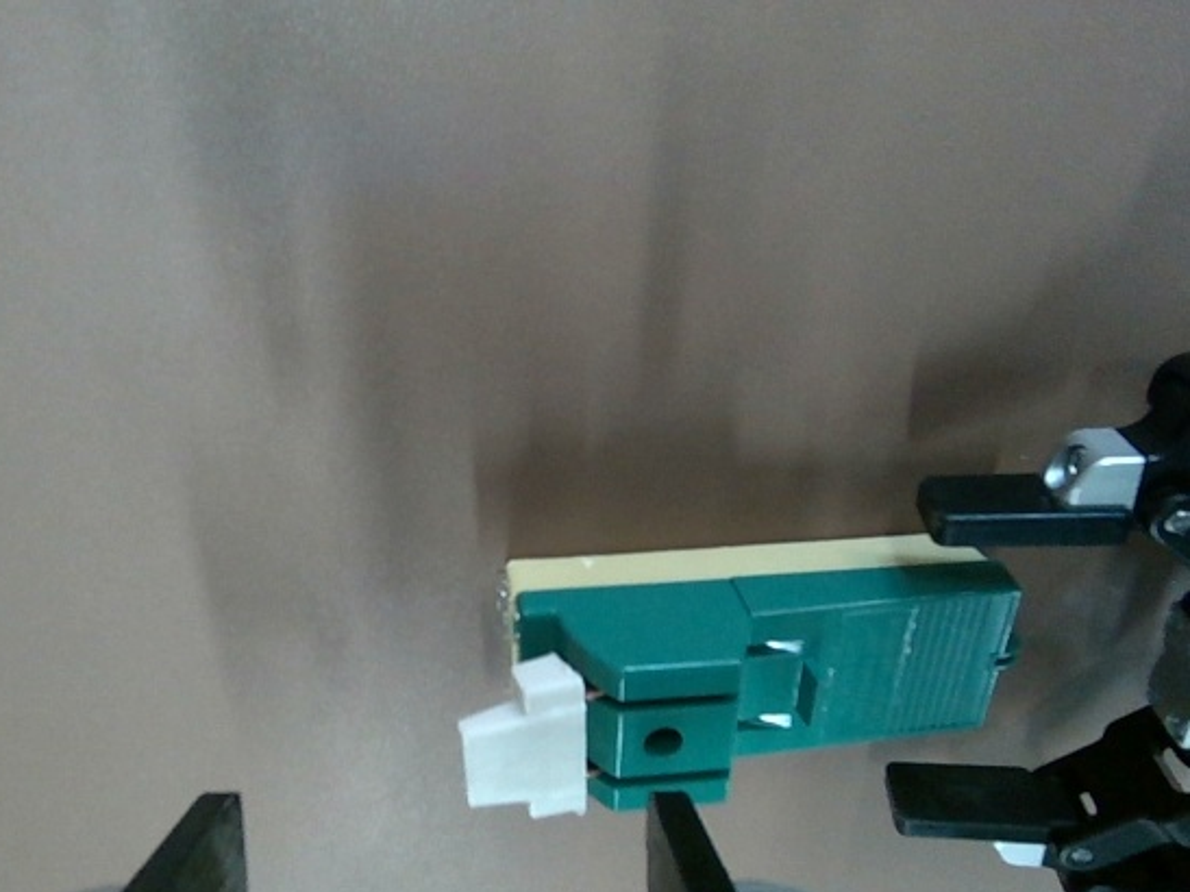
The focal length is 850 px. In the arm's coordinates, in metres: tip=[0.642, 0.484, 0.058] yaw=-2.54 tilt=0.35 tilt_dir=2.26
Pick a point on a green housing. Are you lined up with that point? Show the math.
Green housing: pixel (703, 673)
Spot straight below the gripper: (447, 640)
Offset right in the image ≈ 0.056 m
Offset up in the image ≈ 0.020 m (measured in the arm's xy plane; from this camera angle, the point appears below the landing spot)
Image right, in the arm's axes = (cos(yaw), sin(yaw)) = (cos(-2.54), sin(-2.54)) = (-0.824, -0.566)
Image up, in the arm's axes = (-sin(yaw), cos(yaw)) = (0.566, -0.824)
Move = offset right × image right + offset up × image up = 0.056 × (-0.824, -0.566) + 0.020 × (0.566, -0.824) = (-0.035, -0.048) m
Goal = tip + move = (0.642, 0.484) + (-0.035, -0.048) = (0.607, 0.436) m
Distance to move = √((-0.035)² + (-0.048)²) = 0.059 m
Lined up (within 0.02 m)? 0.059 ≥ 0.02, so no
